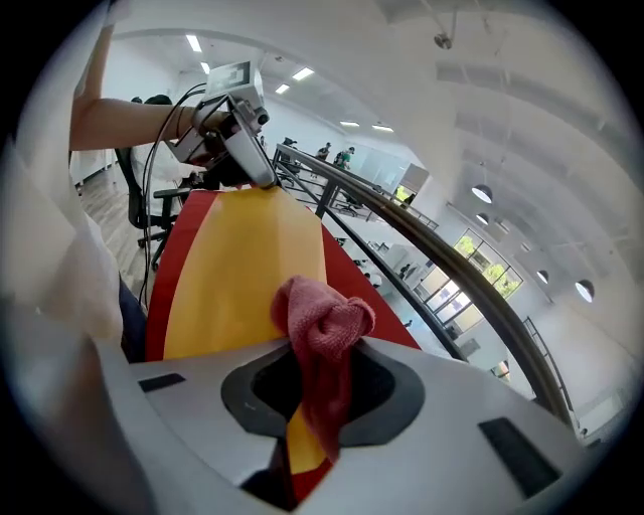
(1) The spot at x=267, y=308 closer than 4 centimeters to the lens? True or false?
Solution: false
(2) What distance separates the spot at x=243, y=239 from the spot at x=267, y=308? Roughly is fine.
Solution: roughly 7 centimeters
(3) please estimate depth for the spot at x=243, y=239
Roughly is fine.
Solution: roughly 13 centimeters
